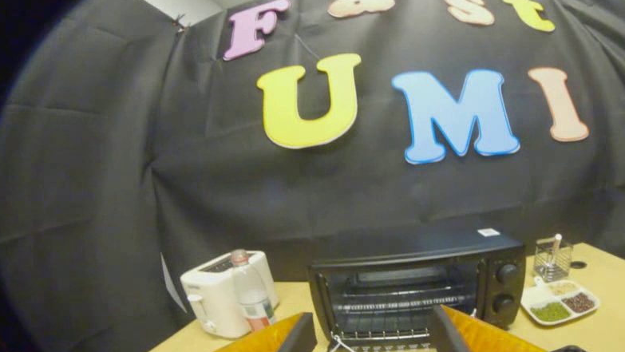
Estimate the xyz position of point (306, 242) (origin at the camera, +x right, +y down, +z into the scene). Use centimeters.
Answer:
(-2.5, 23.5, 78.0)

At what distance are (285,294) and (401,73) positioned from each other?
2.852 feet

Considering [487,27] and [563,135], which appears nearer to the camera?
[563,135]

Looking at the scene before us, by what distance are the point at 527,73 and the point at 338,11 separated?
0.778m

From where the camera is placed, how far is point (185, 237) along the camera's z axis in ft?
2.993

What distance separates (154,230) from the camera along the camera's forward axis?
860mm

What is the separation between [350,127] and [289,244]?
0.461 m

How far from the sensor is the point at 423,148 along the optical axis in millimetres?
683

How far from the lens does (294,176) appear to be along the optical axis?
2.613 ft

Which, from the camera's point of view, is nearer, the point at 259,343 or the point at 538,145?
the point at 259,343

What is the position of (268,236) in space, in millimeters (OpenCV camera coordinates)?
(-151, 223, 818)

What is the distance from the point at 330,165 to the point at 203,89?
2.248ft

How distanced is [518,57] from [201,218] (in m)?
1.340

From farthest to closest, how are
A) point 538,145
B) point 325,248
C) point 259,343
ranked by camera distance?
point 538,145, point 325,248, point 259,343

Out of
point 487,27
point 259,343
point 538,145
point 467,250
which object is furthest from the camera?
point 487,27

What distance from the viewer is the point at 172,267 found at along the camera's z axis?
0.930m

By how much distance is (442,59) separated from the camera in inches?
27.28

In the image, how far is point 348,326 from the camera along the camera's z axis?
0.409 metres

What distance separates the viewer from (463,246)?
1.118 ft

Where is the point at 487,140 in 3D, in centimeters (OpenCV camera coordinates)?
(50.2, -13.4, 61.5)

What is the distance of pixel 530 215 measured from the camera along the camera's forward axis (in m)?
0.544

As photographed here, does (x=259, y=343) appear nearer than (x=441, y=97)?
Yes

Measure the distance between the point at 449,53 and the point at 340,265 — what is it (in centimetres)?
82.0
